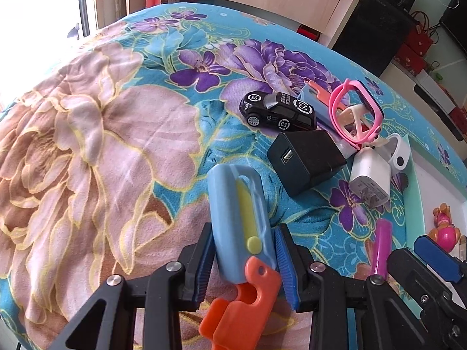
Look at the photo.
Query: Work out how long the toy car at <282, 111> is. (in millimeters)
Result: 68mm
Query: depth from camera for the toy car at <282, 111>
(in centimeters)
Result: 16.4cm
